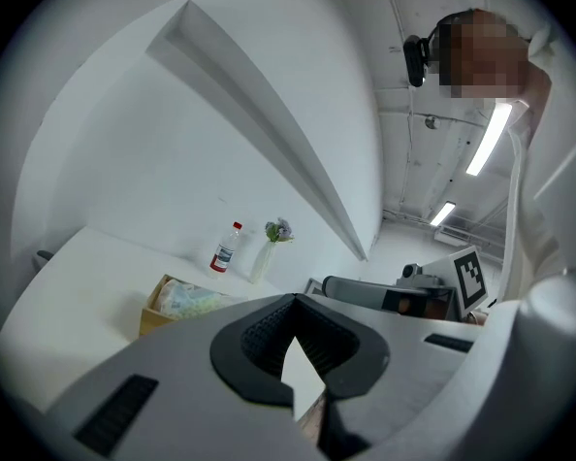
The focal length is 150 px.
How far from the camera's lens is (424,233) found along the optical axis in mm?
3574

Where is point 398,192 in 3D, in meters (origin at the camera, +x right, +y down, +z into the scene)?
(2.607, -0.886, 2.901)

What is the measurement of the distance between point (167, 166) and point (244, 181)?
328 millimetres

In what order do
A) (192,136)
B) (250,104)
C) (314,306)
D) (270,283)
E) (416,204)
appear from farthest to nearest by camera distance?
(416,204), (270,283), (250,104), (192,136), (314,306)

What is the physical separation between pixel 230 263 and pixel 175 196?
0.407 m

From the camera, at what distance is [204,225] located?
56.1cm

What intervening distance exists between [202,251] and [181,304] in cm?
46.0

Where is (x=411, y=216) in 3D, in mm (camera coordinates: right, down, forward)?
(3592, -371, 3469)

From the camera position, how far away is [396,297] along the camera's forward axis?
10.2 centimetres

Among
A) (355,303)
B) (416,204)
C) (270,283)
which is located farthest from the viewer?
(416,204)

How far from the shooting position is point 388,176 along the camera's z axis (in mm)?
2623

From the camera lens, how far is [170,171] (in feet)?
1.331

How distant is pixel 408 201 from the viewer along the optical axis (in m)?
3.145

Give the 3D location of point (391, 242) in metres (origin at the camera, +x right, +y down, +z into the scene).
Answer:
(3.252, 0.391, 4.030)

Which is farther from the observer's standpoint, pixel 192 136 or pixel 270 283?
pixel 270 283

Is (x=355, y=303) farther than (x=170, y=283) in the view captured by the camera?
No

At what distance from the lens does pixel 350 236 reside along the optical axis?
215.4 cm

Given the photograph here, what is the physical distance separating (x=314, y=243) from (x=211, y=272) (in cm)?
100.3

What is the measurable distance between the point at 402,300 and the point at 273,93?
2.281ft

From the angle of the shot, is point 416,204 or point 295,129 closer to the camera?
point 295,129

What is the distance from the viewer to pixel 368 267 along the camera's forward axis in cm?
414.8

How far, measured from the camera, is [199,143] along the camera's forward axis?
0.445 m

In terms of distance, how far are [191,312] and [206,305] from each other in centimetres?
2.5
